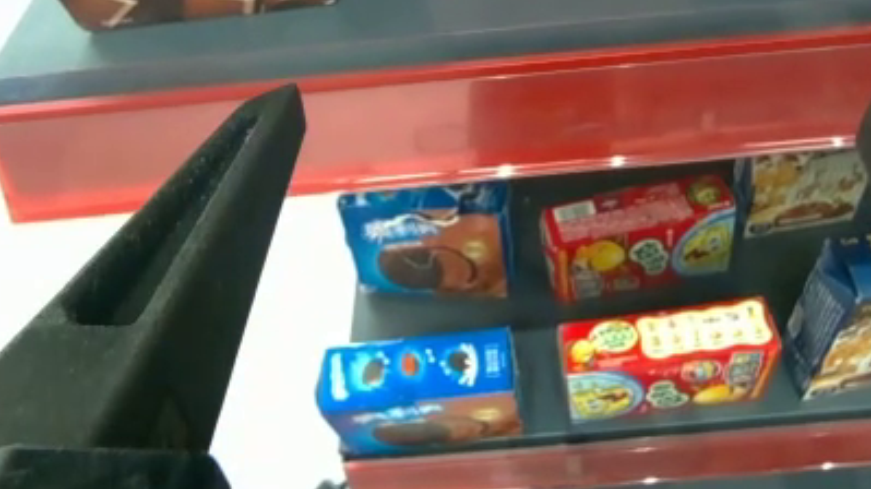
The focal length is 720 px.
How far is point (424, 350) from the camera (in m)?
0.527
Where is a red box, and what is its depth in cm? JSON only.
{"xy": [686, 356], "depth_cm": 50.9}
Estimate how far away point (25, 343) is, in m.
0.075
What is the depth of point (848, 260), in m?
0.469
